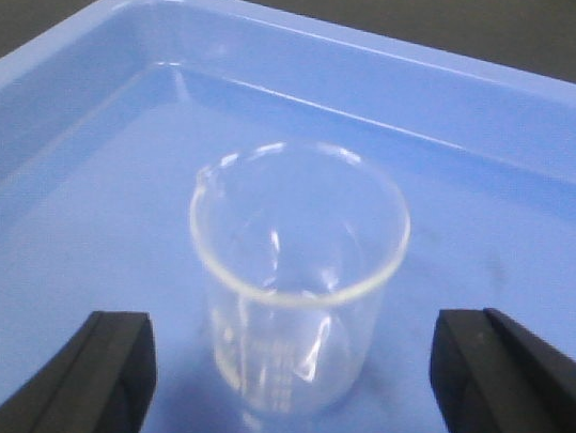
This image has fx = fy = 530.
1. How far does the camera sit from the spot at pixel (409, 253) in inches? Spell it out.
eight inches
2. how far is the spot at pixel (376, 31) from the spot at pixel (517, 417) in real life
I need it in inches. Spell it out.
eleven inches
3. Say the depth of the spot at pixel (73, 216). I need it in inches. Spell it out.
eight inches
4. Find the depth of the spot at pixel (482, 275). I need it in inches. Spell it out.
eight inches
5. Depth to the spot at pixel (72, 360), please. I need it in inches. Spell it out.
three inches
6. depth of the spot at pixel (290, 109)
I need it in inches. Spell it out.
ten inches
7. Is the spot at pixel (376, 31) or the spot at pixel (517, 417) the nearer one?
the spot at pixel (517, 417)
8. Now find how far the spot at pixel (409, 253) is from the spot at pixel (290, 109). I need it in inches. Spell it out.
four inches
